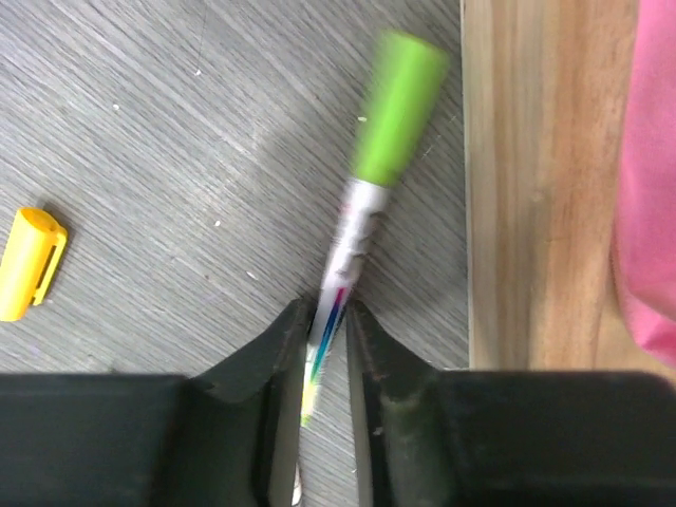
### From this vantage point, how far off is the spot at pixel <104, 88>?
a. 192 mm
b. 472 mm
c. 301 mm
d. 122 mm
d

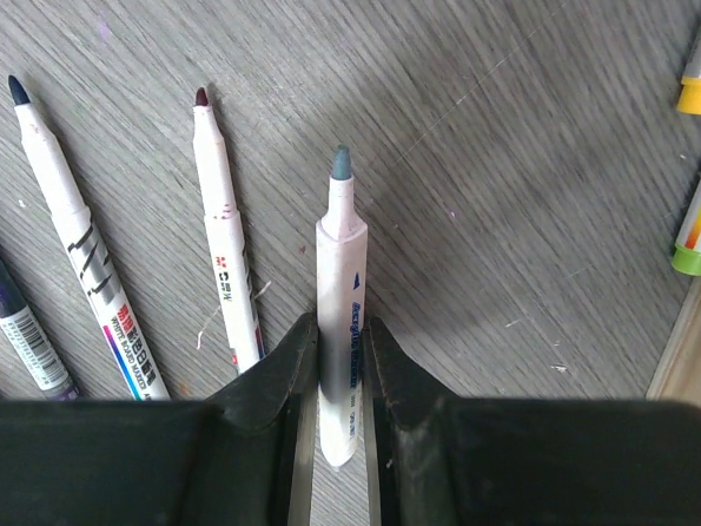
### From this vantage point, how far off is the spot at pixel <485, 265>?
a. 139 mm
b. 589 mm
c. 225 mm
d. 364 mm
a

